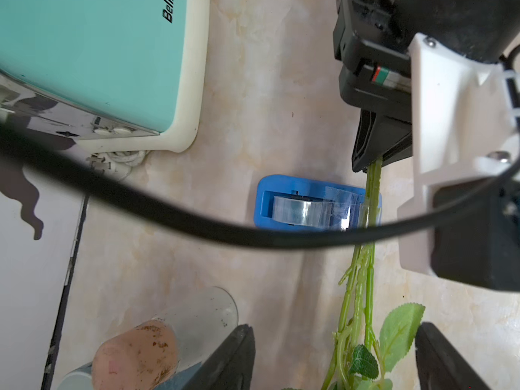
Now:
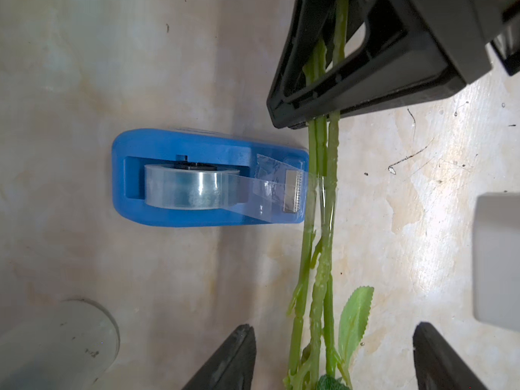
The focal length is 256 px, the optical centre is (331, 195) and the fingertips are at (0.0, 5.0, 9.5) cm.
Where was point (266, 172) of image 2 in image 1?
[341, 201]
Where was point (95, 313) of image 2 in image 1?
[227, 298]
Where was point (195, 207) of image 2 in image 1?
[298, 224]
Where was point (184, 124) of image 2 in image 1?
[297, 172]
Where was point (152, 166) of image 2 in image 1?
[278, 196]
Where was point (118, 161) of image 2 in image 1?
[260, 193]
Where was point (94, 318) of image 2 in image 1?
[227, 301]
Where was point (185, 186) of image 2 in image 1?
[295, 210]
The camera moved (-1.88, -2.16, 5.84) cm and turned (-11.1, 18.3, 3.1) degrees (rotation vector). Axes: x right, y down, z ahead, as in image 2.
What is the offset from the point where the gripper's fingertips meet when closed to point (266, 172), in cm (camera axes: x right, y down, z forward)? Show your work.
Same point in image 1: (341, 201)
Lens distortion: small, but non-square pixels can throw off triangulation
Estimated depth ≈ 16.6 cm
Right of the camera = (x - centre x) × depth / focal length = (266 - 331) × 16.6 / 256 = -4.2 cm
Down from the camera = (y - centre y) × depth / focal length = (172 - 195) × 16.6 / 256 = -1.5 cm
Offset = (right, down, depth) - fingertips = (-4.2, -1.5, 16.6) - (0.0, 5.0, 9.5) = (-4.2, -6.5, 7.1) cm
Would the fingertips close on that exact spot? no
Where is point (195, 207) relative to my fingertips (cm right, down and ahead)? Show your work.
Same point in image 1: (298, 224)
Lens distortion: small, but non-square pixels can throw off triangulation
Estimated depth ≈ 14.3 cm
Right of the camera = (x - centre x) × depth / focal length = (195 - 331) × 14.3 / 256 = -7.6 cm
Down from the camera = (y - centre y) × depth / focal length = (207 - 195) × 14.3 / 256 = 0.7 cm
Offset = (right, down, depth) - fingertips = (-7.6, 0.7, 14.3) - (0.0, 5.0, 9.5) = (-7.6, -4.3, 4.8) cm
Would the fingertips close on that exact spot? no
